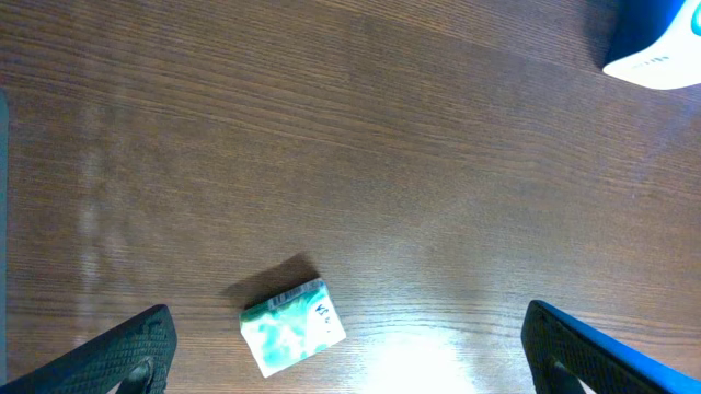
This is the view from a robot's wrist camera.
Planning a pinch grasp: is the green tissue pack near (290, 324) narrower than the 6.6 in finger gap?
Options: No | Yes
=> Yes
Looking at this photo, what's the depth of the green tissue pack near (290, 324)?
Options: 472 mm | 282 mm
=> 282 mm
